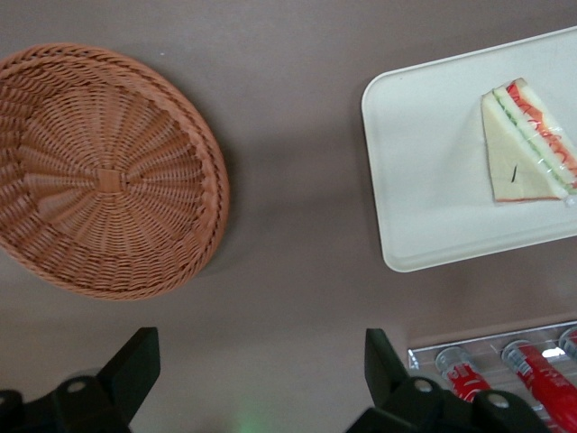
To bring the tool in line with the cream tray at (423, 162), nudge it right.
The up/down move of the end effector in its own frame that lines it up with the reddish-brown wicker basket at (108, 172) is 6.7 centimeters up.
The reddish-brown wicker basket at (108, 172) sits 34.6 centimeters from the gripper's fingertips.
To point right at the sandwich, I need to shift 26.8 centimeters to the right and 9.7 centimeters up.
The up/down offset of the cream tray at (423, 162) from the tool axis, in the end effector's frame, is 7.9 centimeters up.
